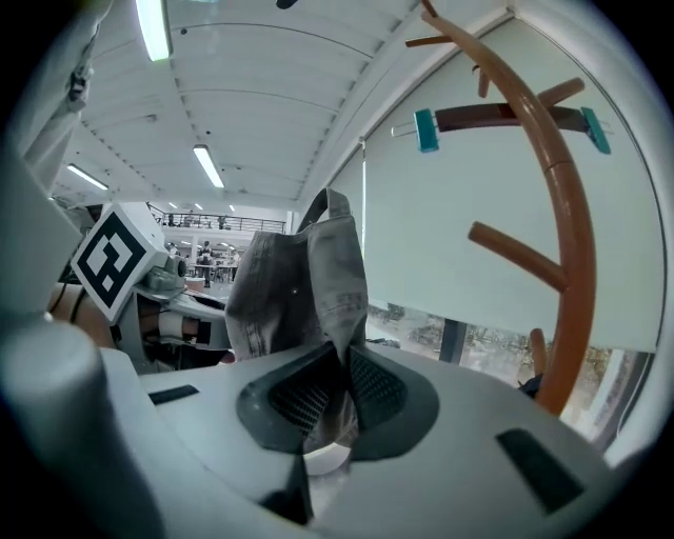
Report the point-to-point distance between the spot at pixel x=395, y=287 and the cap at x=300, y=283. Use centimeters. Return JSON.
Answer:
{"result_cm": 104.2}
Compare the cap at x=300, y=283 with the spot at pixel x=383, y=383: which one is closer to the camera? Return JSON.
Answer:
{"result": "spot at pixel x=383, y=383"}
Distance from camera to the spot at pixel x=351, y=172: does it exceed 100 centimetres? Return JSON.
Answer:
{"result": true}
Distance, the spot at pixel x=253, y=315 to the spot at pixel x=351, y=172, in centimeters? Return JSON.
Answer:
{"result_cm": 199.1}
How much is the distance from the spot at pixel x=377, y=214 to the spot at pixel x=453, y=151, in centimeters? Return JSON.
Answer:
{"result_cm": 72.8}
